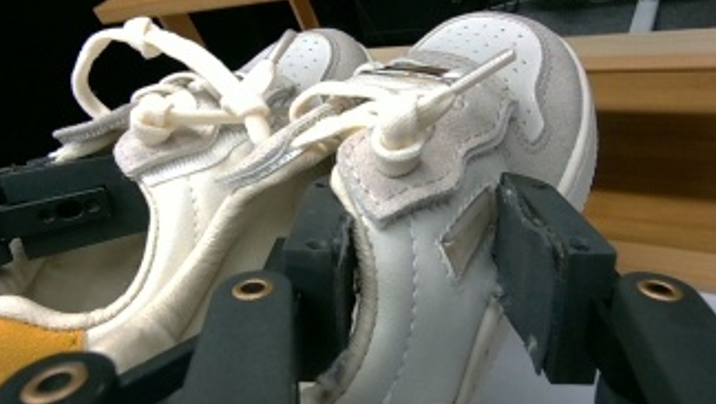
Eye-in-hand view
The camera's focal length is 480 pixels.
distance to point (619, 102) minus distance to point (564, 71) (mm): 234
deeper object, point (633, 49) vs point (449, 396): point (633, 49)
point (69, 232) range from camera (mm): 107
point (149, 179) range from camera (mm): 110
point (586, 358) camera distance (mm): 71
